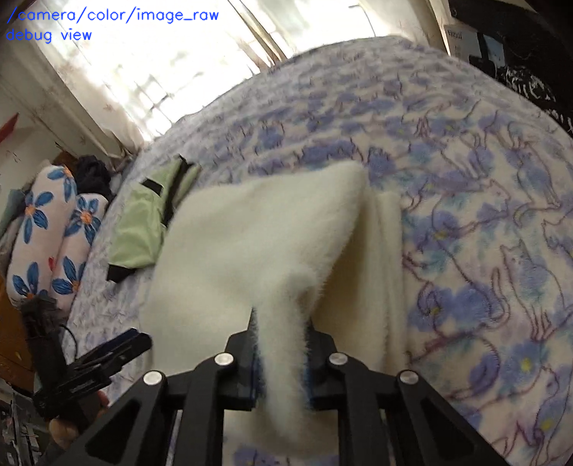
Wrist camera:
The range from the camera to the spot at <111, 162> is 112.0 cm.
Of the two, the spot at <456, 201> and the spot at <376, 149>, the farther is the spot at <376, 149>.
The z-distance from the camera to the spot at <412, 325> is 17.6 cm.
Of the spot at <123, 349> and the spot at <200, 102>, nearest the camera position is the spot at <123, 349>.
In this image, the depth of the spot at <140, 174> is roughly 86.2 cm.
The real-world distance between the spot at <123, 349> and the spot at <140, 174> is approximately 92.5 cm.
